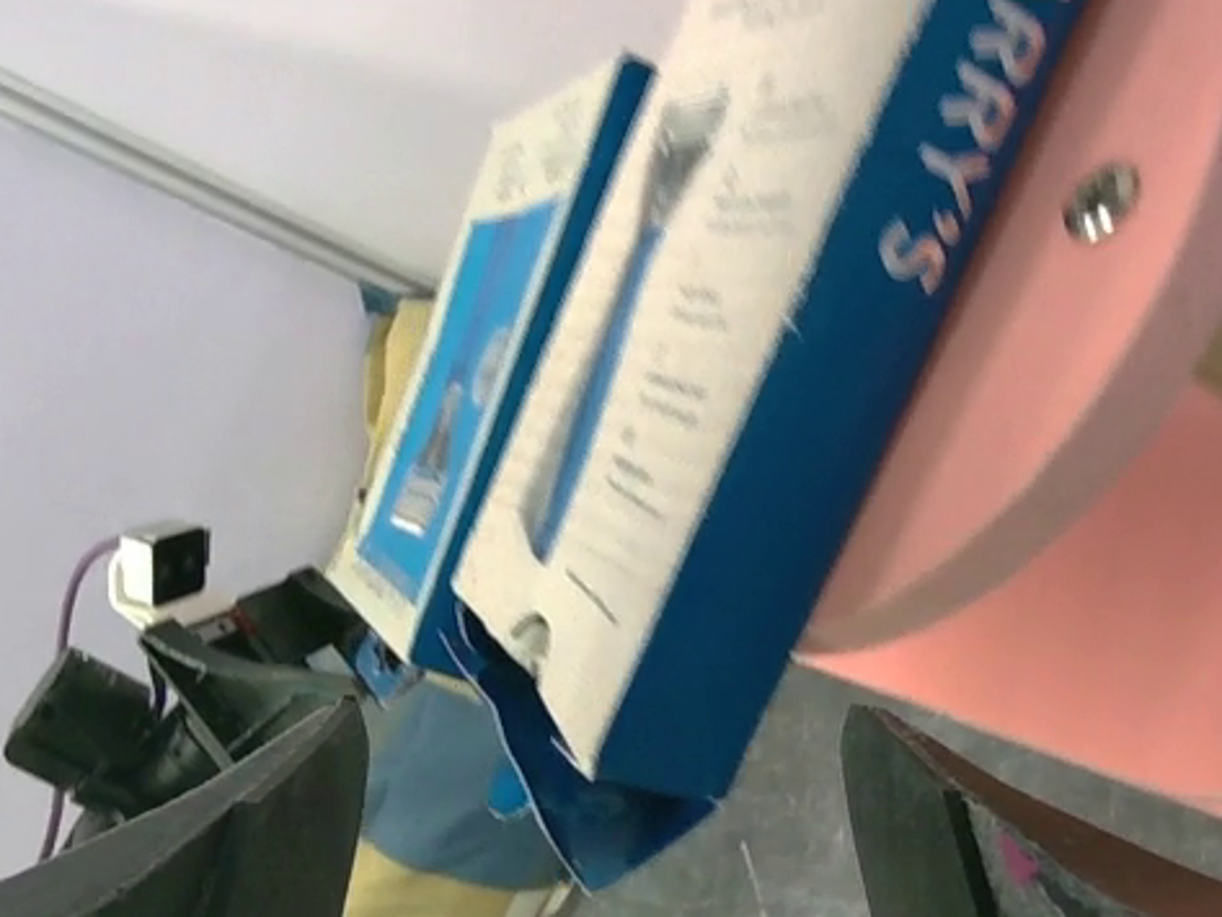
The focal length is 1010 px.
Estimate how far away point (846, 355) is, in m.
0.19
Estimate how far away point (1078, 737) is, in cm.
32.7
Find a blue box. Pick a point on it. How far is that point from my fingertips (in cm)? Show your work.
Where the fingertips would meet: at (604, 725), depth ≈ 14.9 cm
Blue box: at (551, 156), depth ≈ 33.1 cm
Ahead = object depth - fingertip depth = 33.1 - 14.9 = 18.2 cm
Right of the fingertips ≈ -2.0 cm
Down from the fingertips ≈ -16.1 cm
Straight-line distance = √(ahead² + right² + down²) = √(18.2² + (-2.0)² + (-16.1)²) = 24.4 cm
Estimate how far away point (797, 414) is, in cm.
18.9
